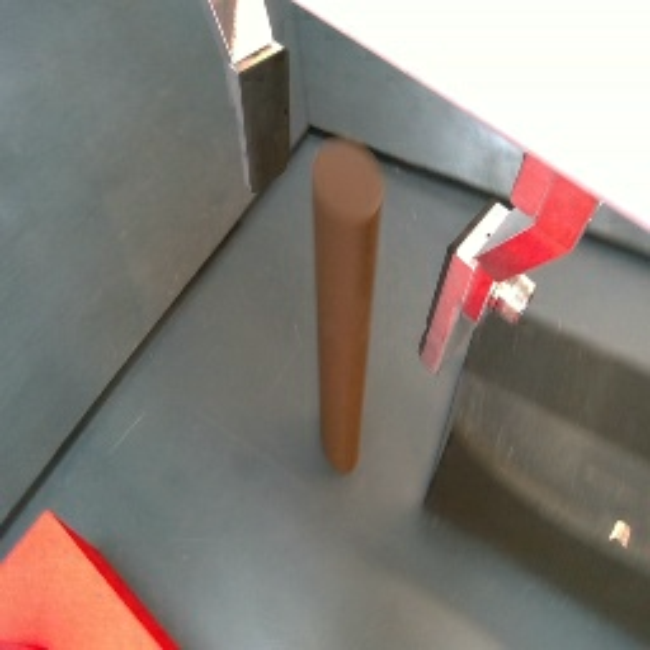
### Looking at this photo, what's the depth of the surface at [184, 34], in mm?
About 326 mm.

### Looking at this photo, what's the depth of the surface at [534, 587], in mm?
About 211 mm.

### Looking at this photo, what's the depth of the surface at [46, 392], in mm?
About 246 mm.

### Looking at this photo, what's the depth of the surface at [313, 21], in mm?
About 404 mm.

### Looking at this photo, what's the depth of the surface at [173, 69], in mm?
About 318 mm.

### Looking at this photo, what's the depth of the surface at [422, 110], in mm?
About 369 mm.

